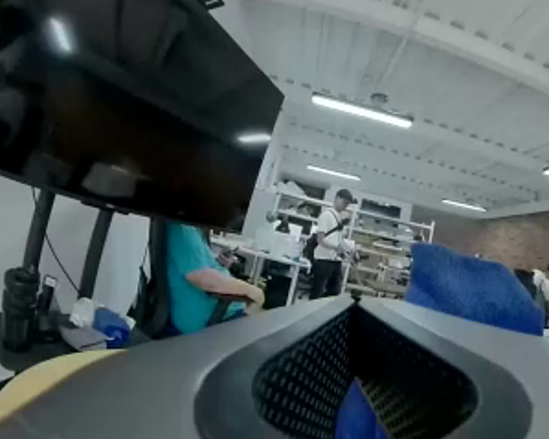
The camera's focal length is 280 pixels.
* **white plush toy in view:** NO
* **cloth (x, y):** (470, 291)
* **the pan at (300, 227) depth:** not visible
